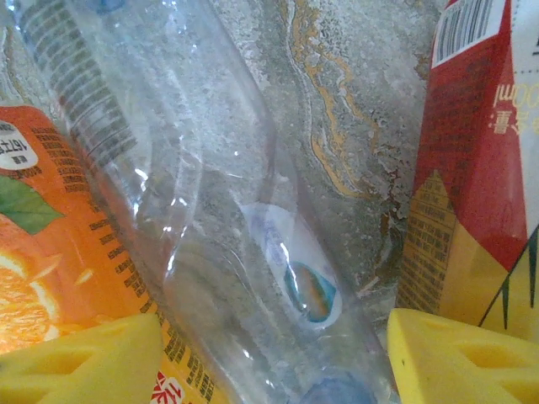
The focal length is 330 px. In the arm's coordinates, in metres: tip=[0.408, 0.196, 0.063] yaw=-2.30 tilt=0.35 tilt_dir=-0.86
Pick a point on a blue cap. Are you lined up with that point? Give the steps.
Blue cap: pixel (335, 390)
Where the gripper would land: (268, 275)
Error right in the picture ≈ 0.029 m
Error up in the picture ≈ -0.055 m
Picture right, in the arm's axes = (cos(yaw), sin(yaw)) = (cos(-2.30), sin(-2.30)) = (-0.666, -0.746)
Picture up, in the arm's axes = (-sin(yaw), cos(yaw)) = (0.746, -0.666)
Move = error right × picture right + error up × picture up = 0.029 × (-0.666, -0.746) + (-0.055) × (0.746, -0.666) = (-0.060, 0.015) m
Goal = tip + move = (0.408, 0.196) + (-0.060, 0.015) = (0.348, 0.211) m
Distance to move = √((-0.060)² + 0.015²) = 0.062 m
Lined up (within 0.02 m)? 0.062 ≥ 0.02, so no
